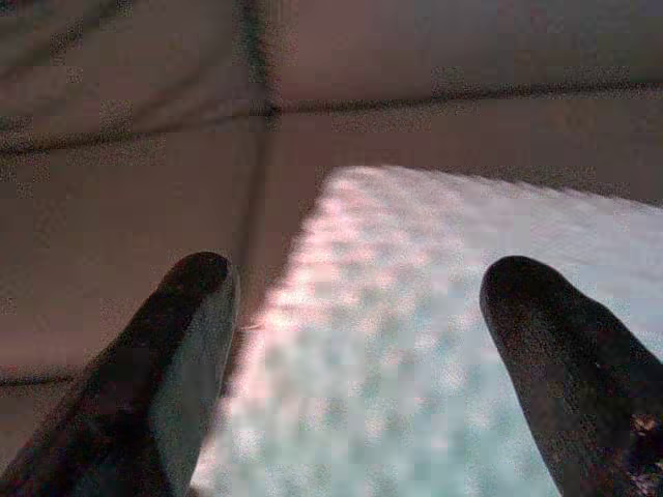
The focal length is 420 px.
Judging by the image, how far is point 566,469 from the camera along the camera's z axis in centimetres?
7.1

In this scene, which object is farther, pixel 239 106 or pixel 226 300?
pixel 239 106

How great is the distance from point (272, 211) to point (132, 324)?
0.317m

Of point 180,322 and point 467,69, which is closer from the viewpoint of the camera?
point 180,322

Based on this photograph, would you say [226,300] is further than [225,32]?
No

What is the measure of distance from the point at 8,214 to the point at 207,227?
0.686 feet

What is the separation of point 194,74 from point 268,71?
8.1 centimetres

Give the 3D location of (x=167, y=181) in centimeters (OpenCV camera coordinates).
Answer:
(-16.5, -6.7, 41.7)

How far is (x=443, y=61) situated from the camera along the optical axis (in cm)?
43.6

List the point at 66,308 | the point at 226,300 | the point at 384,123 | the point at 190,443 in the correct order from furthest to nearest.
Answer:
the point at 384,123 → the point at 66,308 → the point at 226,300 → the point at 190,443

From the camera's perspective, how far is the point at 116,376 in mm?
61

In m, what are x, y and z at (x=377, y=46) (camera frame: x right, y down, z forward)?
(0.045, -0.209, 0.430)

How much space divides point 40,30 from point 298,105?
0.259 meters

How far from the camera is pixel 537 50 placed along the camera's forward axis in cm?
42.6

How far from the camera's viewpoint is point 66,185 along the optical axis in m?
0.427

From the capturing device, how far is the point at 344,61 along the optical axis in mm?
445

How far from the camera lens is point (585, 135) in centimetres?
38.6

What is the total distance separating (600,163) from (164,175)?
40.6 centimetres

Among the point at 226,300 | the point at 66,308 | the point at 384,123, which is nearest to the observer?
the point at 226,300

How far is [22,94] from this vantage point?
1.428ft

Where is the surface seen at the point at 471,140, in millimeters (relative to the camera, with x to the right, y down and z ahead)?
(132, -104, 401)

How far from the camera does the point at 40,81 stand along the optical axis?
43.0 centimetres

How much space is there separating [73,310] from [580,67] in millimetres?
539
